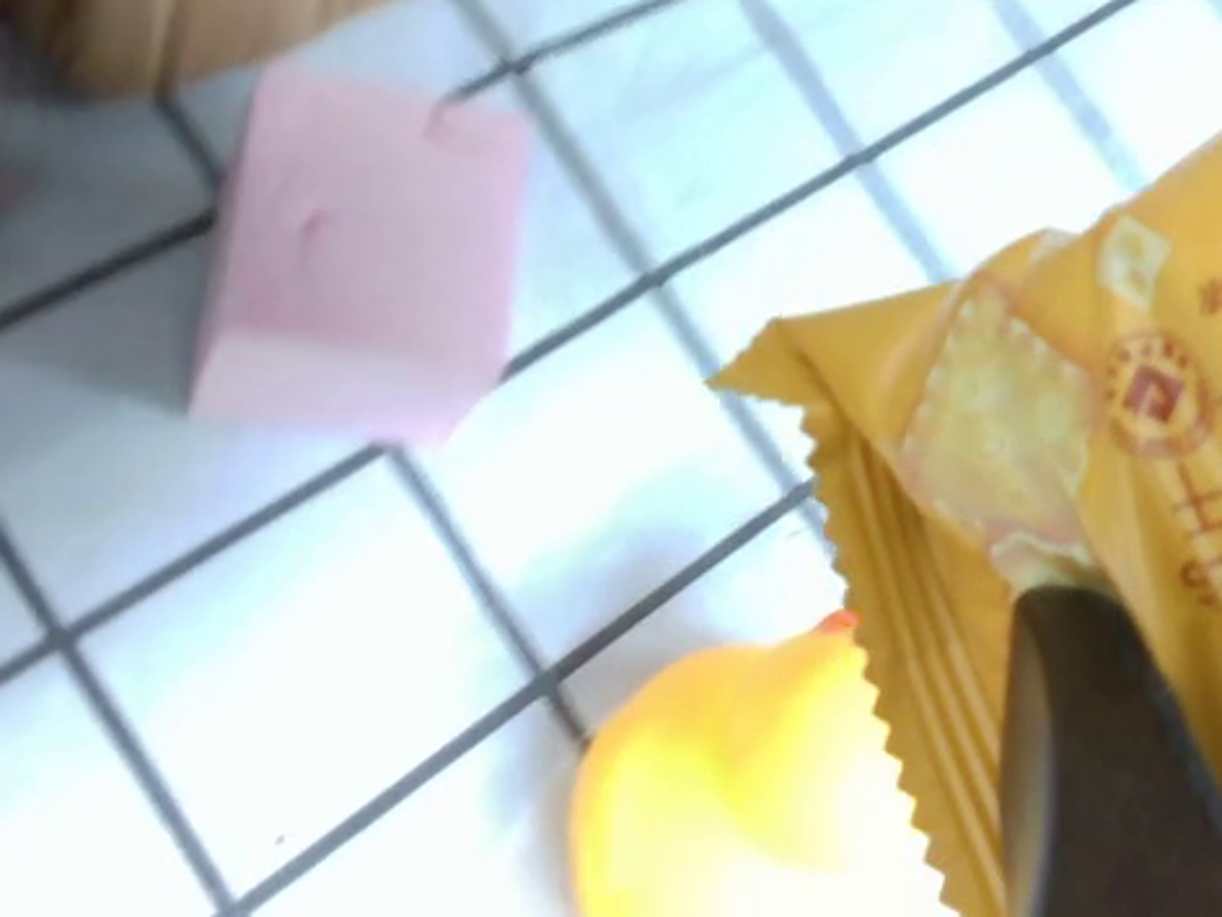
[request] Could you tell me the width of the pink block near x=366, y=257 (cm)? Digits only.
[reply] 3.7
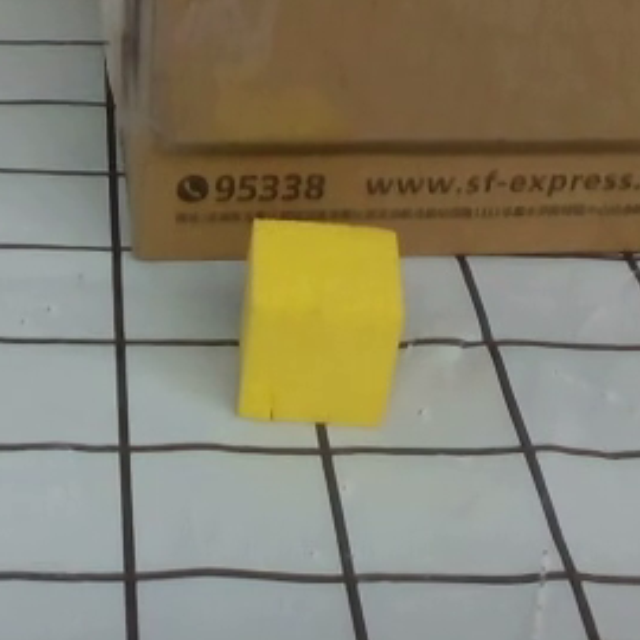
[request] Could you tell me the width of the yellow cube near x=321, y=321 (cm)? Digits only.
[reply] 3.7
